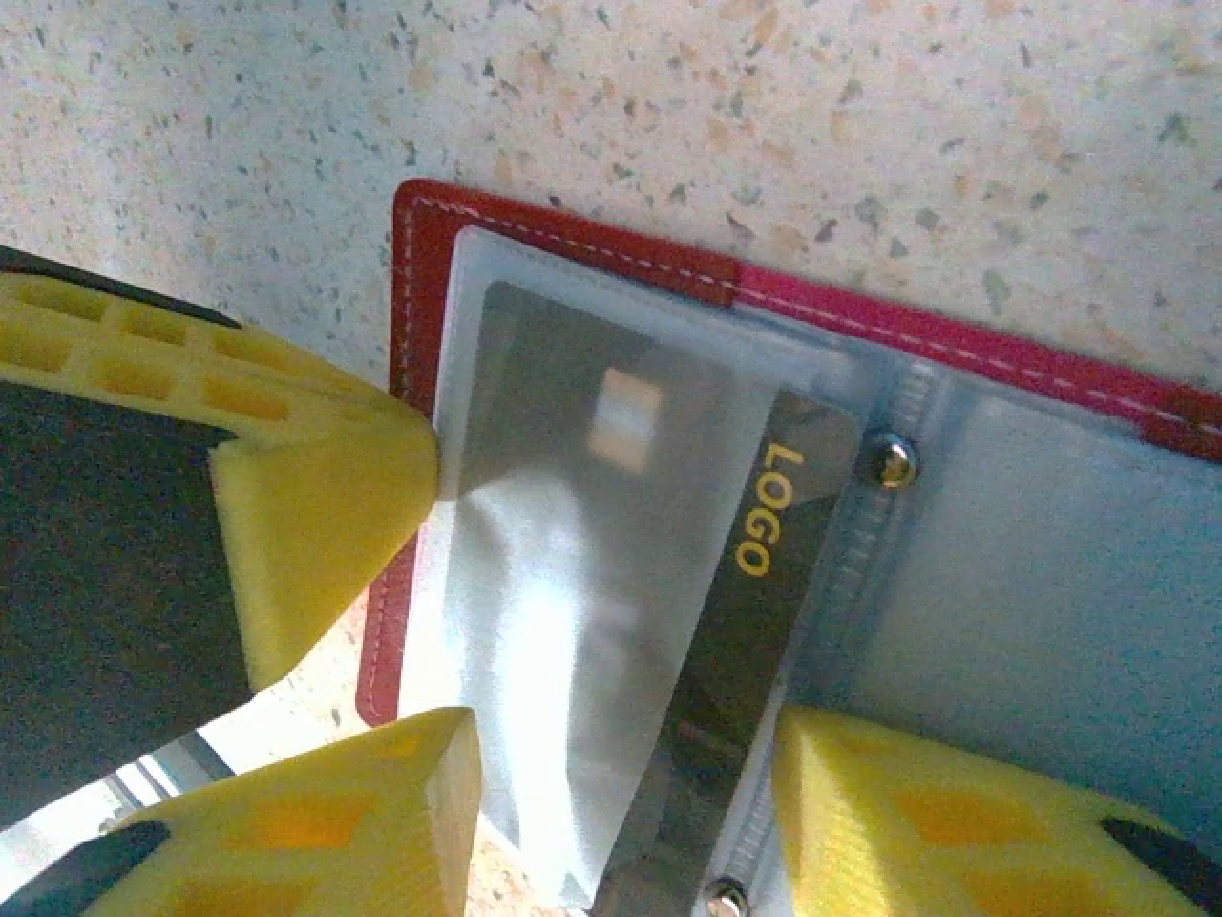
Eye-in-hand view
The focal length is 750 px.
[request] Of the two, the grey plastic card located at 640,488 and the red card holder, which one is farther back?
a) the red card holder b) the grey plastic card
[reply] a
